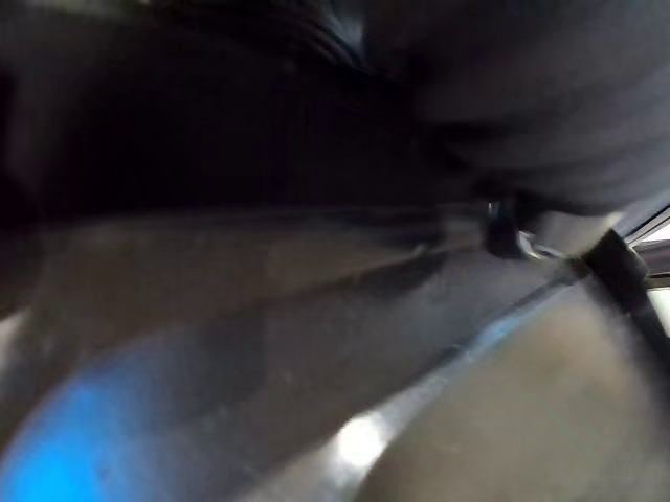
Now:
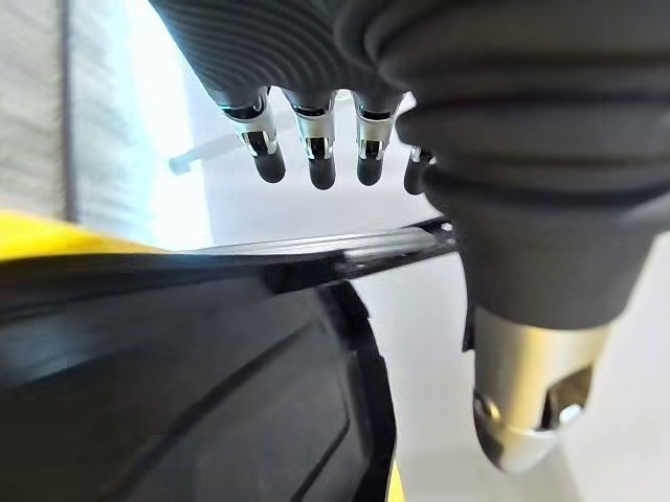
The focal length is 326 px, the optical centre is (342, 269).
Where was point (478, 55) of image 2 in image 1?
on the gripper
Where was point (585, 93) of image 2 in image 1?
on the gripper
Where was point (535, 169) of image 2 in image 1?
on the gripper
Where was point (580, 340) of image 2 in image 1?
moved
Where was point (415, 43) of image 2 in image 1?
on the gripper
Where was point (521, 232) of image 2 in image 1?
on the gripper
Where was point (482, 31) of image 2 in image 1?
on the gripper
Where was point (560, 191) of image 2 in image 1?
on the gripper
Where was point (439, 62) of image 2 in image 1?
on the gripper
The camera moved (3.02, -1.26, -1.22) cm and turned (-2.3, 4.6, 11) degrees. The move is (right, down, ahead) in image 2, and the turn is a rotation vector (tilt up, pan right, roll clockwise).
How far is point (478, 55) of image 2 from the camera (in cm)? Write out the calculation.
Match in image 1: it moves with the camera, so can't triangulate
Estimated depth ≈ 4.8 cm
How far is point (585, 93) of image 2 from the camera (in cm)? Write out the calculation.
Match in image 1: it moves with the camera, so can't triangulate
Estimated depth ≈ 4.5 cm
